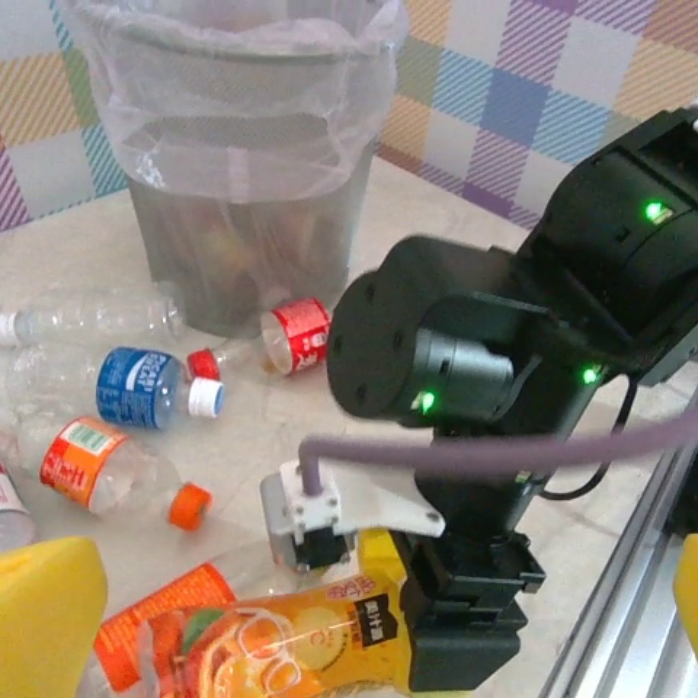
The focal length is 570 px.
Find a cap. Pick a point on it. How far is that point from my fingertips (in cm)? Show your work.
Where the fingertips would meet: at (389, 566), depth ≈ 9.3 cm
Cap: at (191, 505), depth ≈ 39.6 cm
Ahead = object depth - fingertip depth = 39.6 - 9.3 = 30.3 cm
Right of the fingertips ≈ -13.5 cm
Down from the fingertips ≈ 7.2 cm
Distance = √(ahead² + right² + down²) = √(30.3² + (-13.5)² + 7.2²) = 33.9 cm
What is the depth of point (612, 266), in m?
0.214
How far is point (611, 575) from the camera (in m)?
0.443
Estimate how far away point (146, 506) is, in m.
0.402
